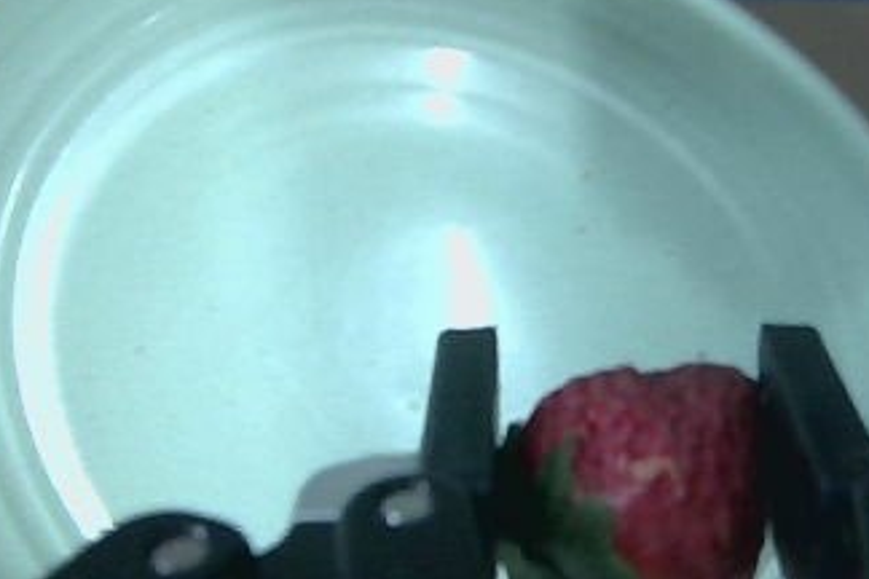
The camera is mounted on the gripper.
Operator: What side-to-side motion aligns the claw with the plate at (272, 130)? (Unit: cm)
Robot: Something like 6 cm to the left.
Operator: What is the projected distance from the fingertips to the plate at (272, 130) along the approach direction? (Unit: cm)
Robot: 6 cm in the pointing direction.
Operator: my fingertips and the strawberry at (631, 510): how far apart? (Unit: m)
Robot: Approximately 0.03 m.
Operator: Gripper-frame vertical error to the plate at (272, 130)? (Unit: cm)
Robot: You'd move 2 cm up.
